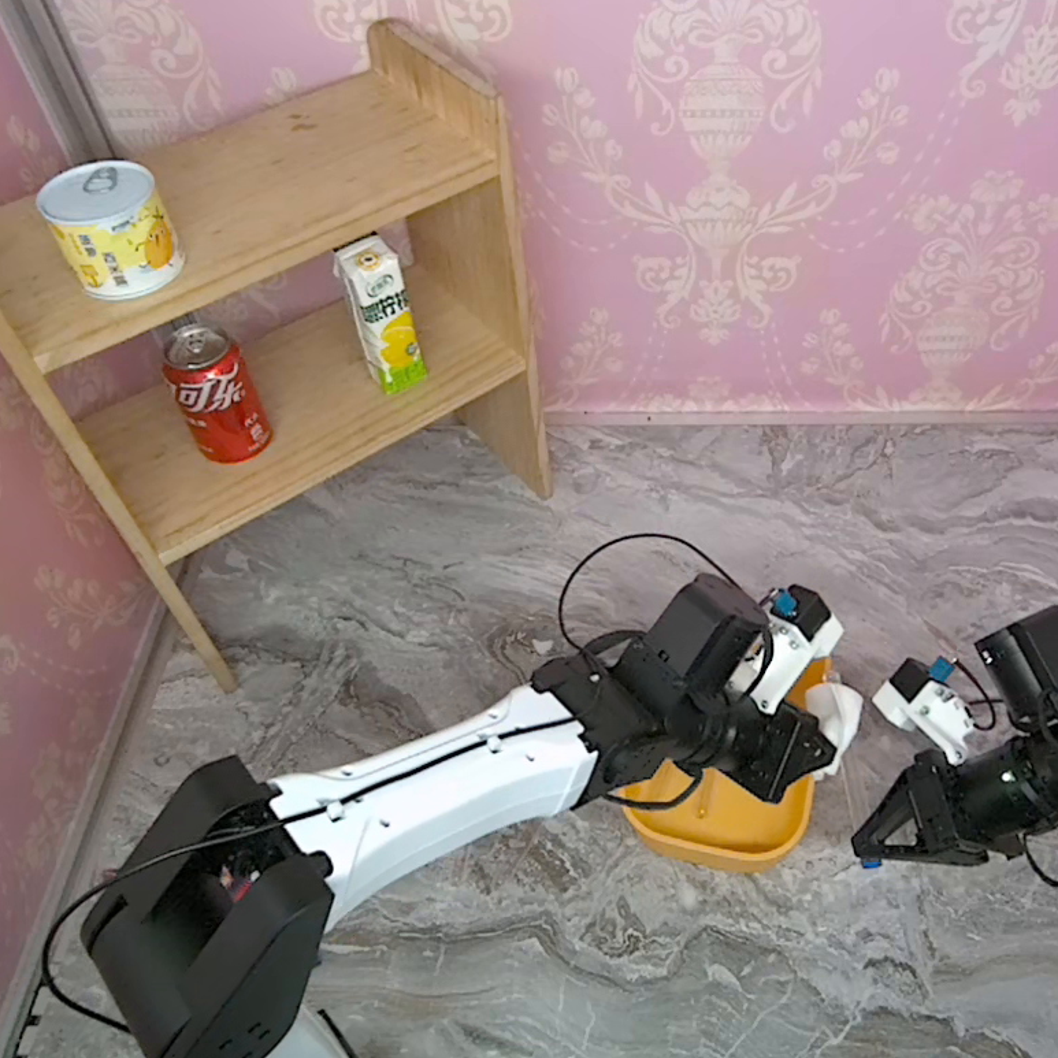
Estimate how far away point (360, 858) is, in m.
0.466
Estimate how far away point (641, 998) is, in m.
0.823
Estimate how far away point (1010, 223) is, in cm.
105.2
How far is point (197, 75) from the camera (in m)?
0.937
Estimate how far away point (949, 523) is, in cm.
113.7
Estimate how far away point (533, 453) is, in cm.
109.5
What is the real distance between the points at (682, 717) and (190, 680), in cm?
58.6
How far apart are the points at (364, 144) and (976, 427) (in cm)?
76.0
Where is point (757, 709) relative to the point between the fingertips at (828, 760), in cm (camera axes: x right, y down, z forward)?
-6.3, -5.4, -7.5
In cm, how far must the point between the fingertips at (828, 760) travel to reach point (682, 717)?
18.2
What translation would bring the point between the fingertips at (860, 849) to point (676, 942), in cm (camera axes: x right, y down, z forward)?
-13.6, 10.8, 9.0
